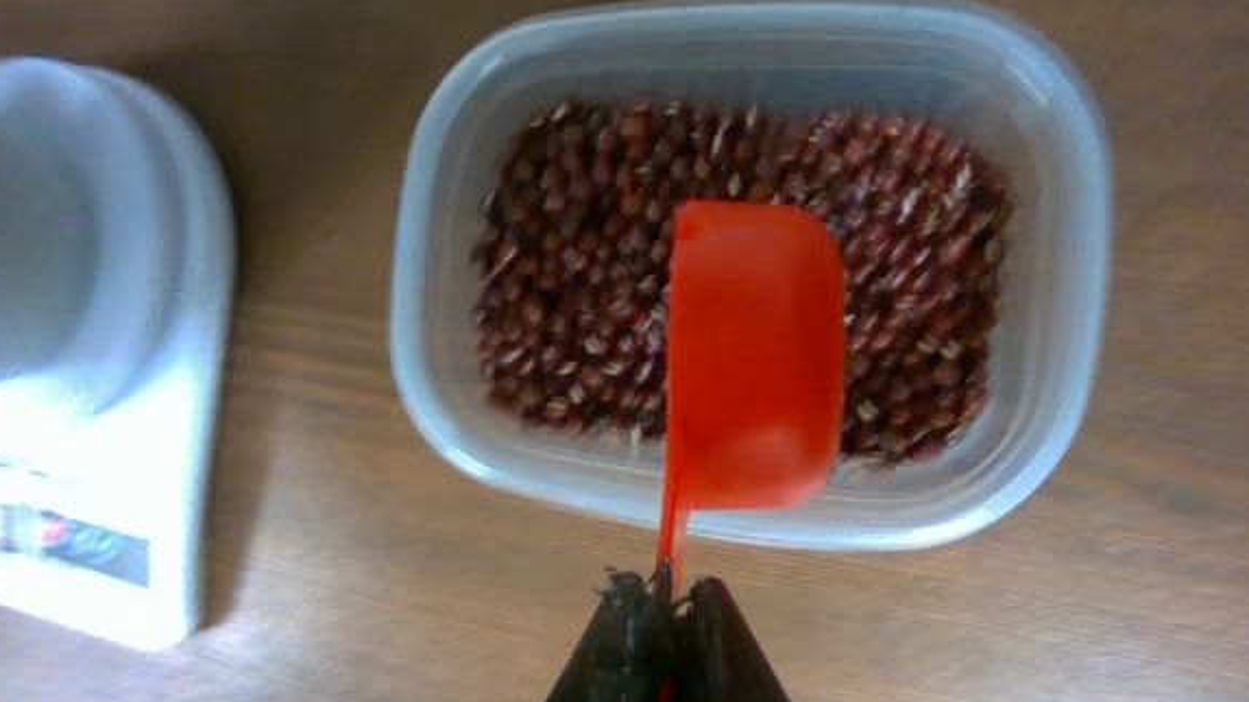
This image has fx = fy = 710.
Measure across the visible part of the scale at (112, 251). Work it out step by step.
True size ≈ 22.3 cm
Edge pixels: (112, 73), (112, 639)
Apparent size = 639 - 73 = 566 px
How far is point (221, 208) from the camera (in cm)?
27.3
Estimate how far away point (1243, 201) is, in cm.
19.6
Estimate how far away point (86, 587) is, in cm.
28.2
